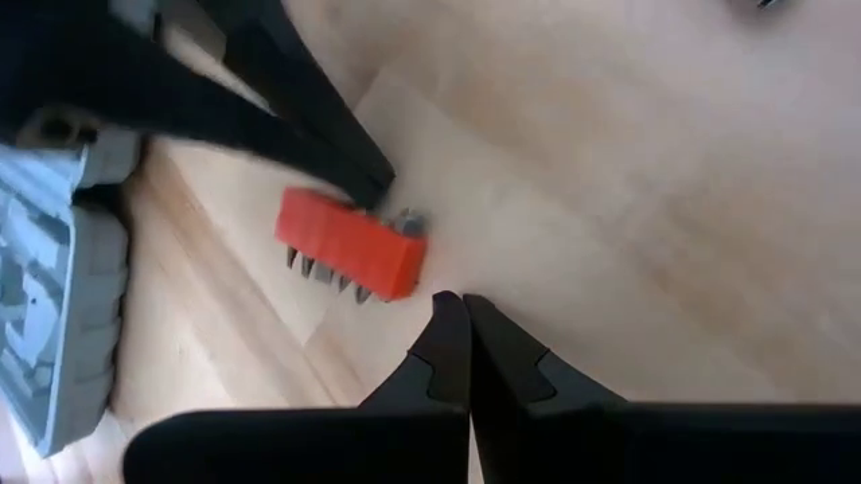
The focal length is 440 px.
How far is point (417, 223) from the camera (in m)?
0.115
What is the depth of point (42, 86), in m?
0.084
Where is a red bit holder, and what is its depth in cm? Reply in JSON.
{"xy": [337, 235], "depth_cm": 12.2}
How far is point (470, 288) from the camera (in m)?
0.108
